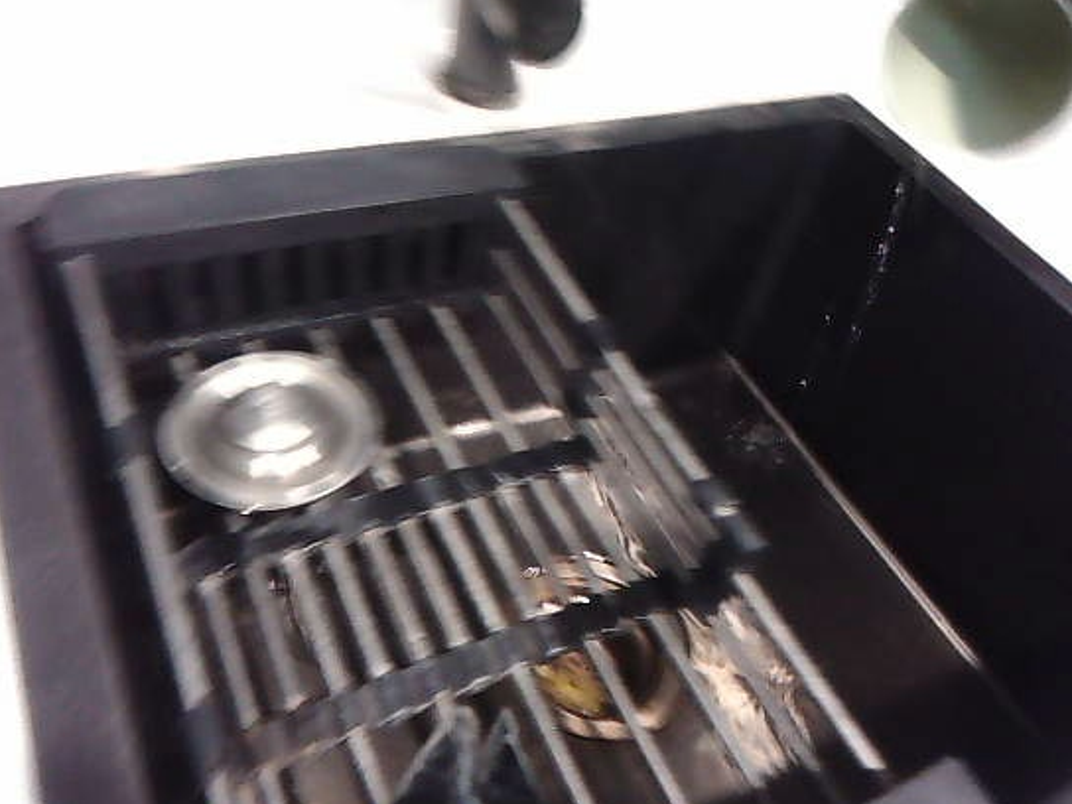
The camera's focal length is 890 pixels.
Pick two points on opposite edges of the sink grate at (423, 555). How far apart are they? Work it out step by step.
Physical size ≈ 19.6 cm
Edges: (165, 627), (708, 476)
Size in pixels = sqrt((708 - 165)^2 + (627 - 476)^2) = 564 px
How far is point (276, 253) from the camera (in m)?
0.405
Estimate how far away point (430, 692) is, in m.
0.331
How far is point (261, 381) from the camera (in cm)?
39.6
